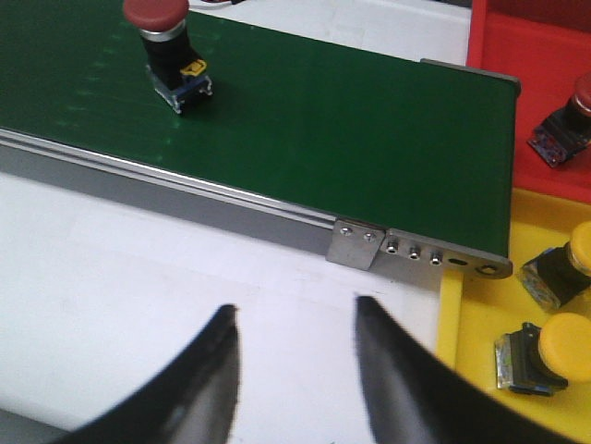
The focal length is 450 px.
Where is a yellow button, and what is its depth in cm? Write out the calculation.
Pixel: (565, 335)
Opposite edges: (564, 313), (564, 377)
Apparent span = 377 - 313 = 64 px
Real span ≈ 3.5 cm
Distance = focal length × real span / apparent span = 450 × 3.5 / 64 = 24.6 cm
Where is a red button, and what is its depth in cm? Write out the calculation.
Pixel: (157, 16)
Opposite edges: (125, 16), (186, 16)
Apparent span = 186 - 125 = 61 px
Real span ≈ 3.4 cm
Distance = focal length × real span / apparent span = 450 × 3.4 / 61 = 25.1 cm
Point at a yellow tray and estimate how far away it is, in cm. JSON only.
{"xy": [481, 309], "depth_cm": 33.5}
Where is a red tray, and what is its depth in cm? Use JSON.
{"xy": [534, 41], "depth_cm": 46.6}
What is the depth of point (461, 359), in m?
0.32
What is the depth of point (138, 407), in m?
0.07
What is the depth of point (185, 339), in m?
0.32
